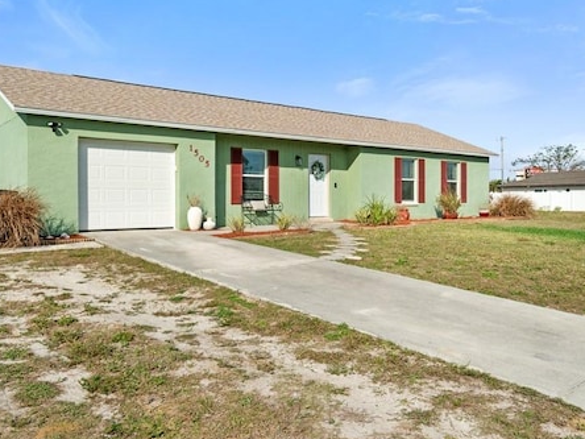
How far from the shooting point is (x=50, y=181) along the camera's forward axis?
10116 millimetres

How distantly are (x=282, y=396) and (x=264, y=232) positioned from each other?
357 inches

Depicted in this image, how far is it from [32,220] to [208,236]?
3.69 m

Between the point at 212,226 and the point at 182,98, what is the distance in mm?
5257

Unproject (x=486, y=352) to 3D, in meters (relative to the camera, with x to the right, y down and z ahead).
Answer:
(1.65, 1.12, 3.71)

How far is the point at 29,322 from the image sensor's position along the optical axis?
14.4 ft

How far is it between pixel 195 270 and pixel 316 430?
14.8 ft

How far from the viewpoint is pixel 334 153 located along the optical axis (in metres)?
15.9

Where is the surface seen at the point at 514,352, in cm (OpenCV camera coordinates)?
(189, 113, 371)

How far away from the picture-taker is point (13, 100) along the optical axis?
976cm

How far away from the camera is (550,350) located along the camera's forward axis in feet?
12.4

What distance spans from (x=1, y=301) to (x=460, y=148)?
18.3 m

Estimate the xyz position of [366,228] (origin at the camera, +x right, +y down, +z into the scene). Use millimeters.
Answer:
(2296, 268, 13382)

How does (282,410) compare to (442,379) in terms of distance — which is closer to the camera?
(282,410)

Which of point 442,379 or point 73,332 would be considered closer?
point 442,379

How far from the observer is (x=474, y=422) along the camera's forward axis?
2559 millimetres

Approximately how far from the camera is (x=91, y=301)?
205 inches

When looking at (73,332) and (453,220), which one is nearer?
(73,332)

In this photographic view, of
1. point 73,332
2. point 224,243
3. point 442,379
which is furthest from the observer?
point 224,243

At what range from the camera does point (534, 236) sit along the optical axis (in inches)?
478

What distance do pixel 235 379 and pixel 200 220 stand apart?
9.15 meters

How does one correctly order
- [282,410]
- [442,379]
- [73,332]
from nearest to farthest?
[282,410] < [442,379] < [73,332]

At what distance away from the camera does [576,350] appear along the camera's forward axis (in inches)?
149
